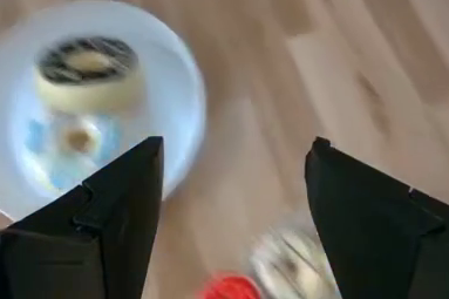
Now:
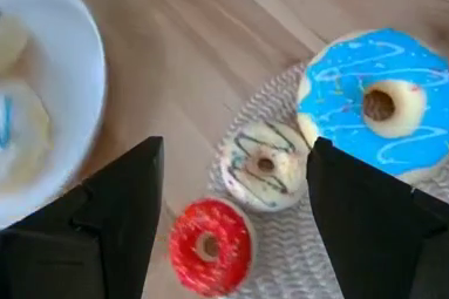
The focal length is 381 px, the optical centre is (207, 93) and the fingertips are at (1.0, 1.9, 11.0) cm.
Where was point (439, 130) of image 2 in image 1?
out of view
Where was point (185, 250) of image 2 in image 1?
out of view
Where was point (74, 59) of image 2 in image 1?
[171, 109]
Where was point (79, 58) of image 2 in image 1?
[175, 110]
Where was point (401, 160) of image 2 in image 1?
out of view
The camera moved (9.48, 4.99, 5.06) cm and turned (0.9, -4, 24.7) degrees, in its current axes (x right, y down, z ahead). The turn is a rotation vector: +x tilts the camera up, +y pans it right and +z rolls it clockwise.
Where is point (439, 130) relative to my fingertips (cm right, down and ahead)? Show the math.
In image 1: out of view, so can't triangulate
Depth by eye ≈ 17.8 cm
Right of the camera ≈ 11.0 cm
Down from the camera ≈ 1.8 cm
From the fingertips = (right, down, depth) - fingertips = (11.0, 1.8, 17.8) - (1.0, 1.9, 11.0) = (10.0, -0.1, 6.8) cm
If I closed now, would that point be between the fingertips? no
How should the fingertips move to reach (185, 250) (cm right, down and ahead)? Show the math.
In image 1: out of view, so can't triangulate
Depth by eye ≈ 19.7 cm
Right of the camera = (x - centre x) * depth / focal length = (185 - 207) * 19.7 / 381 = -1.1 cm
Down from the camera = (y - centre y) * depth / focal length = (250 - 93) * 19.7 / 381 = 8.1 cm
From the fingertips = (right, down, depth) - fingertips = (-1.1, 8.1, 19.7) - (1.0, 1.9, 11.0) = (-2.1, 6.2, 8.7) cm
If I closed now, would that point be between the fingertips? no
